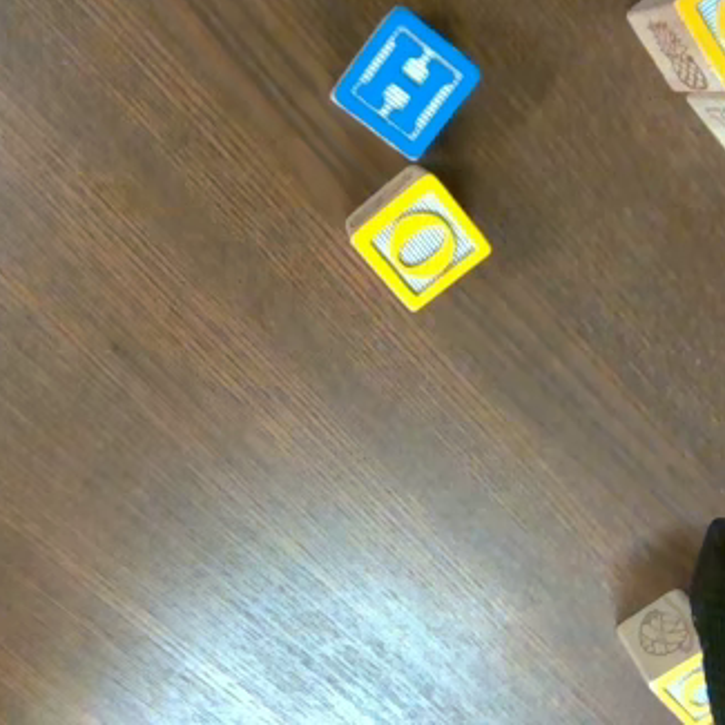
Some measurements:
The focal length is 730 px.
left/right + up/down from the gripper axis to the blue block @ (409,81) 0.032 metres right, 0.045 metres up
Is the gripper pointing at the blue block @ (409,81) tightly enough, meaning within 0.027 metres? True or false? False
